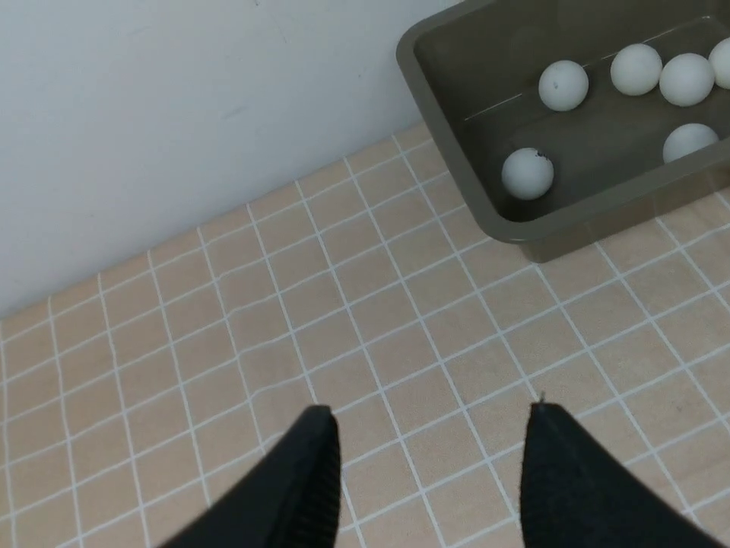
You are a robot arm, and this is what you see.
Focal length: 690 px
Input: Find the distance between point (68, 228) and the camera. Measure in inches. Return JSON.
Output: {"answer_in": 23.4}
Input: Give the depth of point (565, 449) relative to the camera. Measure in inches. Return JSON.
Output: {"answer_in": 3.7}
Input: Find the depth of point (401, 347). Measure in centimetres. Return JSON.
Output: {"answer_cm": 50.7}
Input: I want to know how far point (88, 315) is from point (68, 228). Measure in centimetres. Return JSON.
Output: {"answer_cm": 7.5}
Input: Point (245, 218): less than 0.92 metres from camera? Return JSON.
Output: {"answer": true}
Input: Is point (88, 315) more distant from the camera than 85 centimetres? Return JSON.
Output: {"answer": false}
